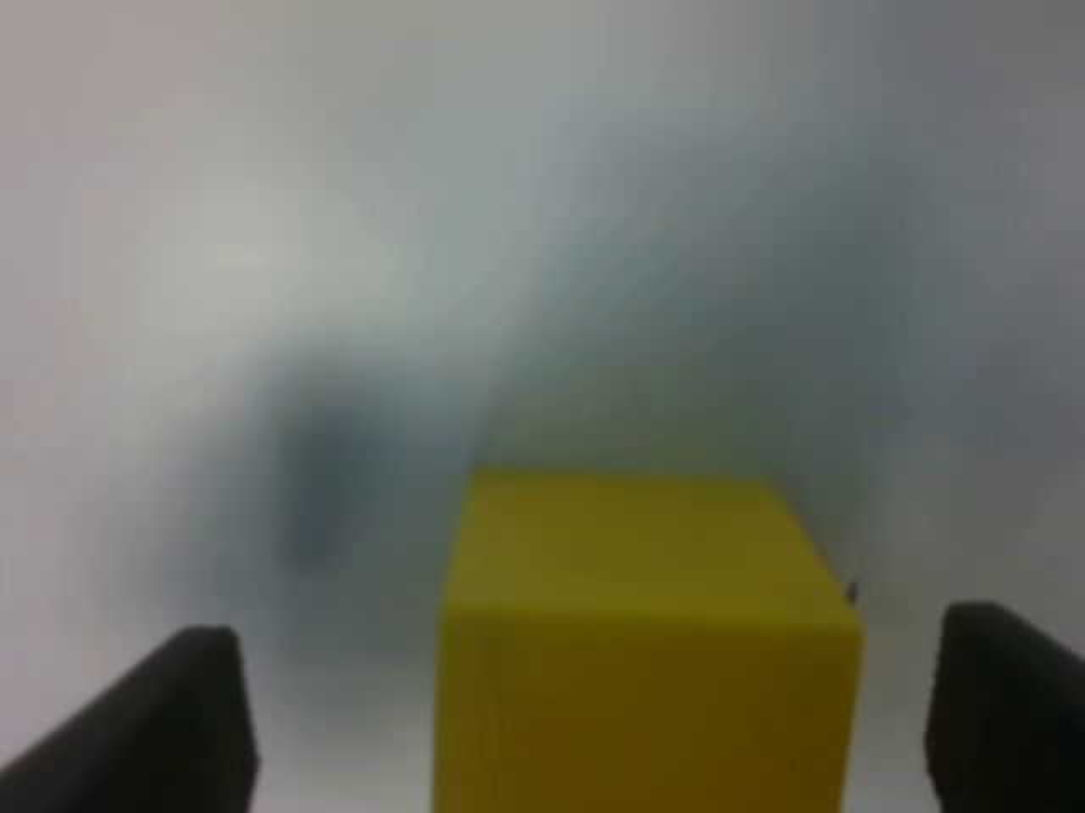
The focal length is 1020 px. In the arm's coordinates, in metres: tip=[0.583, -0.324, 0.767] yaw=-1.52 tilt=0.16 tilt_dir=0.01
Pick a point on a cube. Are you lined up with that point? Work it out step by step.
Cube: at (645, 651)
Where the gripper would land: (578, 675)
Gap right in the image ≈ 0.005 m
Gap up in the image ≈ 0.015 m
Image right, in the arm's axes = (cos(yaw), sin(yaw)) = (cos(-1.52), sin(-1.52)) = (0.051, -0.999)
Image up, in the arm's axes = (-sin(yaw), cos(yaw)) = (0.999, 0.051)
Move = gap right * image right + gap up * image up = 0.005 * (0.051, -0.999) + 0.015 * (0.999, 0.051) = (0.015, -0.004) m
Target = tip + move = (0.583, -0.324) + (0.015, -0.004) = (0.598, -0.328) m
Length of the move = sqrt(0.015^2 + (-0.004)^2) = 0.016 m
Lined up (within 0.02 m)? 0.016 < 0.02, so yes
